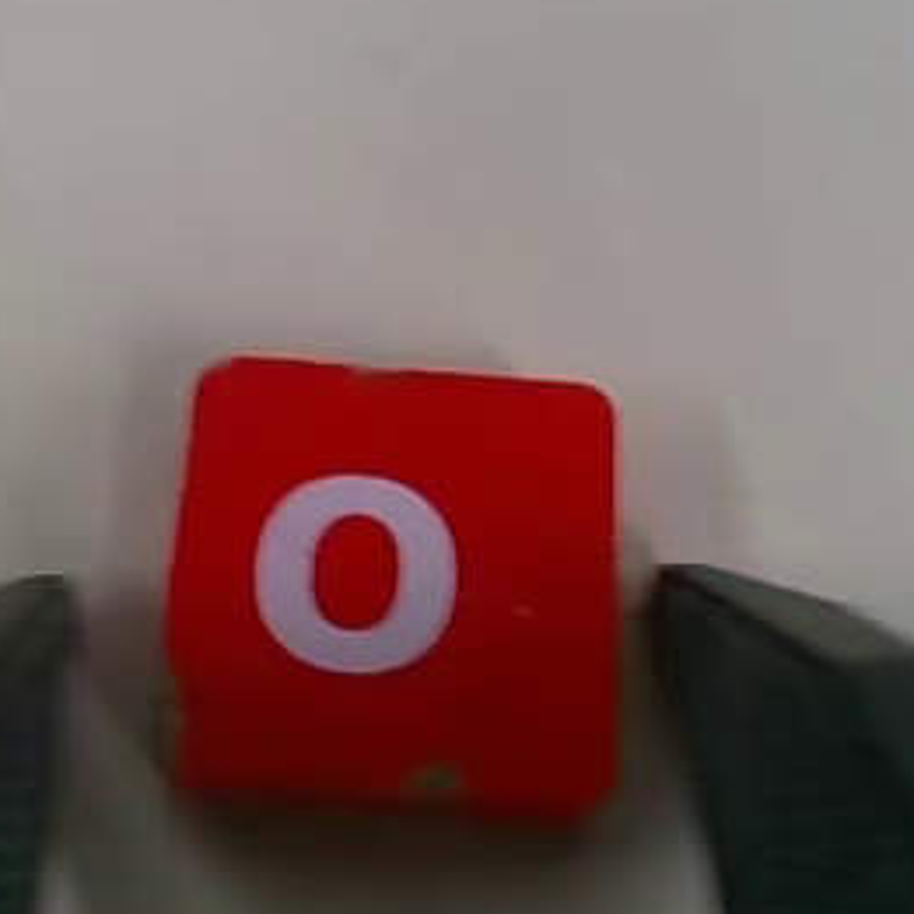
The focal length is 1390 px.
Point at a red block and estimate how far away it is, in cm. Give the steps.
Pixel: (397, 541)
Edges: (174, 574), (614, 602)
Span in pixels = √((614 - 174)² + (602 - 574)²) = 441 px
True span ≈ 3.1 cm
Distance = focal length × true span / span in pixels = 1390 × 3.1 / 441 = 9.8 cm
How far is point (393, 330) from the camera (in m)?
0.120
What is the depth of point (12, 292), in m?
0.121
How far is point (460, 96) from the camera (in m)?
0.129
